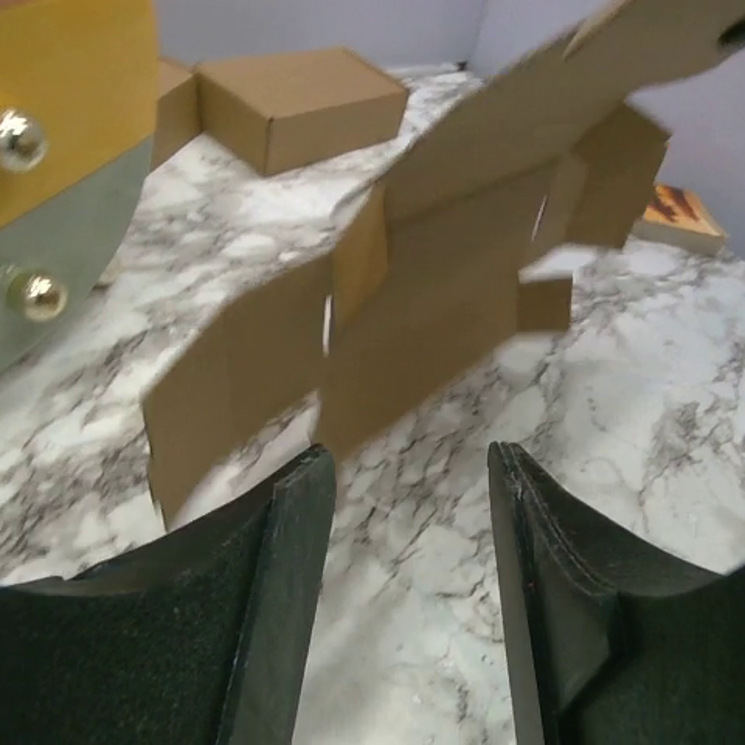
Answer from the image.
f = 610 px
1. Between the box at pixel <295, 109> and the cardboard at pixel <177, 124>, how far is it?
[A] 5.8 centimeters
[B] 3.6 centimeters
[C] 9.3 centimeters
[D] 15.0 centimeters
C
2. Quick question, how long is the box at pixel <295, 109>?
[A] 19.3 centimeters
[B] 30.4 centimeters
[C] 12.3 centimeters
A
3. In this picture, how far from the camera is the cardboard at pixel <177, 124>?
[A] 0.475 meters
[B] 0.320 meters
A
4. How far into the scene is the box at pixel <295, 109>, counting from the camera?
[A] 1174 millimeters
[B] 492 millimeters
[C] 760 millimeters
B
